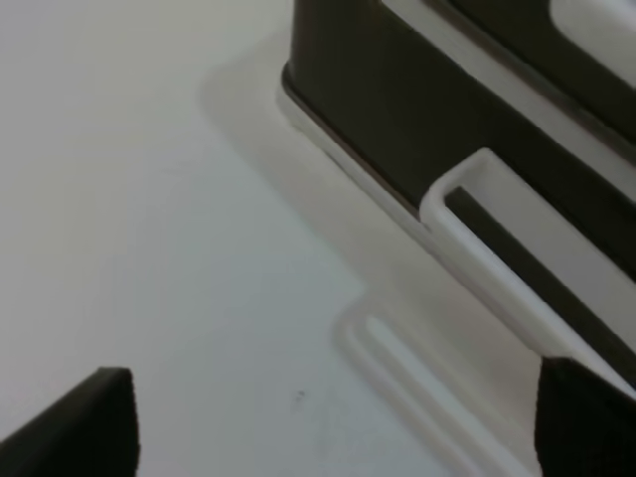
sideways move to the handle located at 500,191: 6.3 centimeters to the right
the handle located at 500,191 along-axis distance ahead of gripper: 10.1 centimeters
